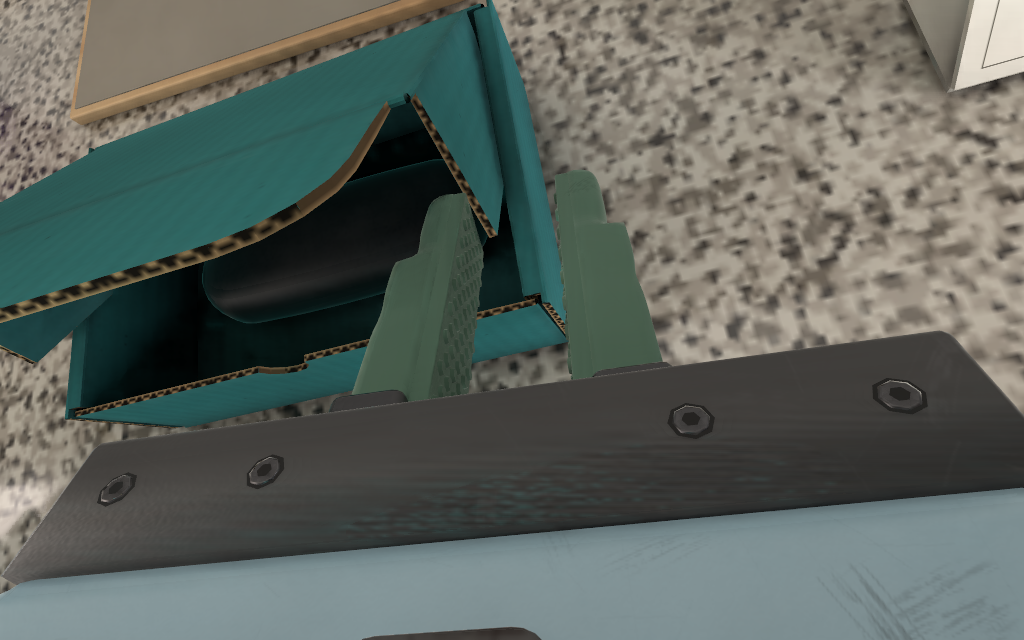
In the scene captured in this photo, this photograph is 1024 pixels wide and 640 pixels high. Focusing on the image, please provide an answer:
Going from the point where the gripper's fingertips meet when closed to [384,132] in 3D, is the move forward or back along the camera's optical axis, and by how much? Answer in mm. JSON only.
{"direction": "forward", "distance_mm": 166}

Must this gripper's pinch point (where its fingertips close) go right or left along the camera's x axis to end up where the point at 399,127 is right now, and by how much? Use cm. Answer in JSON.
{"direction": "left", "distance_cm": 6.6}

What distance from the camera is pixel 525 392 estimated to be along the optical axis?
6.8cm

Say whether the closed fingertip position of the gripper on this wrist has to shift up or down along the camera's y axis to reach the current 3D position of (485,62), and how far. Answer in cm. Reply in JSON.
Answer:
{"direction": "up", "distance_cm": 8.2}

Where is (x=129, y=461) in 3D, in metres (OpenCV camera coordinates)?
(-0.051, 0.019, 0.073)

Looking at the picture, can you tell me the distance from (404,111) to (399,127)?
0.045ft

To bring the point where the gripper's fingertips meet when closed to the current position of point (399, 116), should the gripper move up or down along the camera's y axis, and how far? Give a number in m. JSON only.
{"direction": "up", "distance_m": 0.084}

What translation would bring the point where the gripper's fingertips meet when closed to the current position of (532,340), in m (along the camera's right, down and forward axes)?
(0.008, 0.038, 0.100)

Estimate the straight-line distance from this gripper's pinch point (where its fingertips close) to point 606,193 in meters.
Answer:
0.143

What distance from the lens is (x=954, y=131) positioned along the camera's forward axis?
9.52 inches

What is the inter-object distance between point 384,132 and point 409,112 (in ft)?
0.072

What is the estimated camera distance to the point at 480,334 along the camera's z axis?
0.228 m

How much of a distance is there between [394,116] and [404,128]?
0.012m

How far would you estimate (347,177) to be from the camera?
108mm

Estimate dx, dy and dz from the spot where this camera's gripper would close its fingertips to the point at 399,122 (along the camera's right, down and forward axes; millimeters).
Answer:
(-65, -83, 160)

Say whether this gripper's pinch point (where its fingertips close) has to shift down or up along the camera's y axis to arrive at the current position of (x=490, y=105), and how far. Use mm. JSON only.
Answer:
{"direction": "up", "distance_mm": 62}

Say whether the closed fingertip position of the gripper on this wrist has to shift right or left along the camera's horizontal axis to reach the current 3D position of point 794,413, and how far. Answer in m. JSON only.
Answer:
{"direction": "right", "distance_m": 0.028}

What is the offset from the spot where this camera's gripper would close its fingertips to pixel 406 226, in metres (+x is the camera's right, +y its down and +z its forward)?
(-0.051, -0.015, 0.107)

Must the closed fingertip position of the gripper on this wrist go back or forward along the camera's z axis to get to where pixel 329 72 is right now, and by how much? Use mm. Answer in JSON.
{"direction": "forward", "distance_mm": 70}

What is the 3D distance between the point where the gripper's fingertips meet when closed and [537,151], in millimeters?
151
